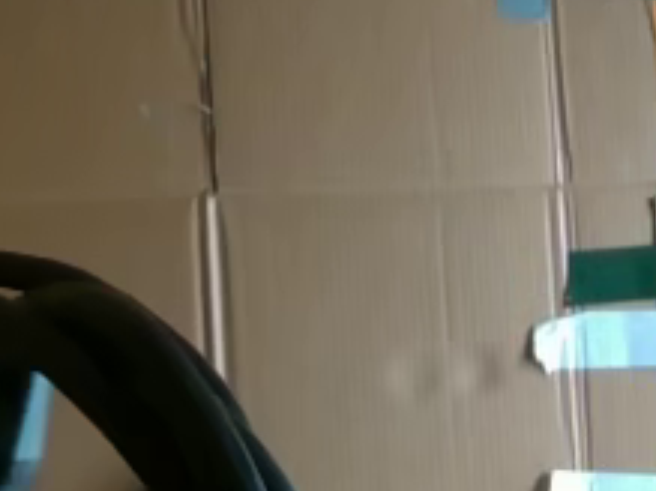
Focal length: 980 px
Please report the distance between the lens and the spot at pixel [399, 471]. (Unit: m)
0.788m
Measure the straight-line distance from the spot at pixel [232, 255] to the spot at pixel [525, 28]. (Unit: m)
0.321m
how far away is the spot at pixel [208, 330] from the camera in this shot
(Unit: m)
0.771m
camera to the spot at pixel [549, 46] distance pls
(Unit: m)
0.851m
